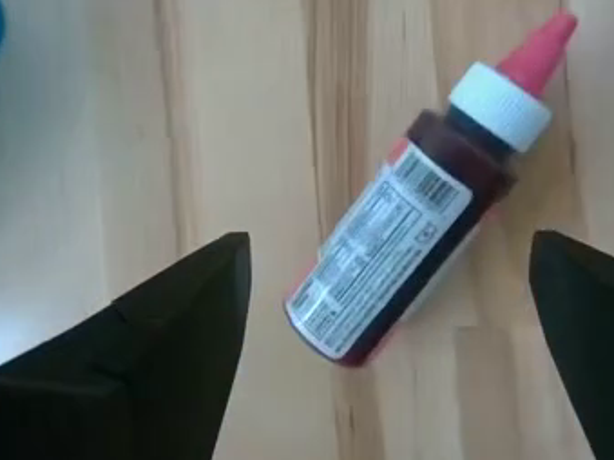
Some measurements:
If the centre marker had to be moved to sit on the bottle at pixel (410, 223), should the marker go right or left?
Right
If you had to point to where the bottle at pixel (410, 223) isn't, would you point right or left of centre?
Left
